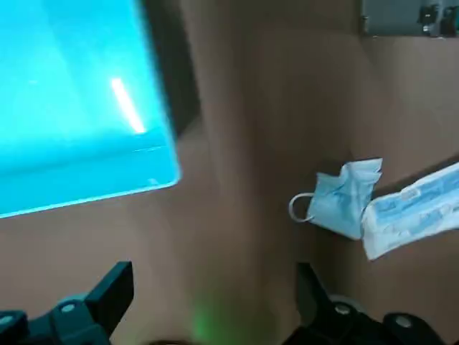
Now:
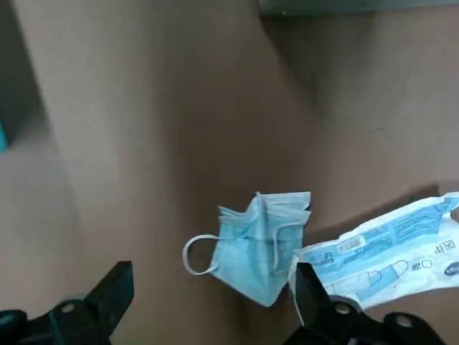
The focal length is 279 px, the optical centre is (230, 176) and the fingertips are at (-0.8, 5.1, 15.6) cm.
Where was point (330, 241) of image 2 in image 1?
[394, 193]
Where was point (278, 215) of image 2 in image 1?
[360, 177]
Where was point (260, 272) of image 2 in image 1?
[352, 217]
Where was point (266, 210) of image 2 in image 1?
[353, 174]
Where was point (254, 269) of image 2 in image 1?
[345, 215]
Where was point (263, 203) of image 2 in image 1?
[351, 169]
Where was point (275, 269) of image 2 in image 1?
[359, 215]
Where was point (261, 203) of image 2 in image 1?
[349, 169]
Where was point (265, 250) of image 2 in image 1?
[355, 202]
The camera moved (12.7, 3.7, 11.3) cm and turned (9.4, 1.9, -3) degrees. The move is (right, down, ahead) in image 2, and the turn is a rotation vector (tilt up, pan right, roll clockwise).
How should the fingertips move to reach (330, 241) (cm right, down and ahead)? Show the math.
Match in image 1: (394, 193)
Lens distortion: small
Without the rotation = (394, 193) rotated by (-9.4, -1.9, 3) degrees = (384, 248)
Disparity in x = 384 − 330 = 54 px
Pixels from centre = 384 − 230 = 154 px
Depth = (focal length × move right − pixels from centre × move ahead) / disparity = (279 × 12.7 − 154 × 11.3) / 54 = (3543.3 − 1740.2) / 54 = 1803.1 / 54 = 33.4 cm
Right of the camera = (x − centre x) × depth / focal length = (330 − 230) × 33.4 / 279 = 12.0 cm
Down from the camera = (y − centre y) × depth / focal length = (241 − 176) × 33.4 / 279 = 7.8 cm
Offset = (right, down, depth) − fingertips = (12.0, 7.8, 33.4) − (-0.8, 5.1, 15.6) = (12.8, 2.7, 17.8) cm
If I closed now, would that point be between the fingertips? no
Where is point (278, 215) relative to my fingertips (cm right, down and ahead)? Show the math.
Match in image 1: (360, 177)
Lens distortion: small
Without the rotation = (360, 177) rotated by (-9.4, -1.9, 3) degrees = (349, 229)
Disparity in x = 349 − 278 = 71 px
Pixels from centre = 349 − 230 = 119 px
Depth = (focal length × move right − pixels from centre × move ahead) / disparity = (279 × 12.7 − 119 × 11.3) / 71 = (3543.3 − 1344.7) / 71 = 2198.6 / 71 = 31.0 cm
Right of the camera = (x − centre x) × depth / focal length = (278 − 230) × 31.0 / 279 = 5.3 cm
Down from the camera = (y − centre y) × depth / focal length = (215 − 176) × 31.0 / 279 = 4.3 cm
Offset = (right, down, depth) − fingertips = (5.3, 4.3, 31.0) − (-0.8, 5.1, 15.6) = (6.1, -0.8, 15.4) cm
If I closed now, would that point be between the fingertips? no
